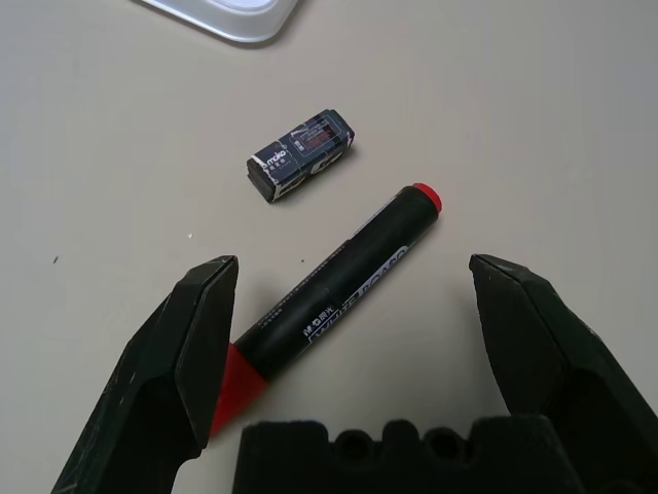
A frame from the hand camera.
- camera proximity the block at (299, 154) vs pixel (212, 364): pixel (212, 364)
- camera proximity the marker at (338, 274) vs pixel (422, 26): the marker at (338, 274)
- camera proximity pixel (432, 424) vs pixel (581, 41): pixel (432, 424)
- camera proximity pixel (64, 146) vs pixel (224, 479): pixel (224, 479)
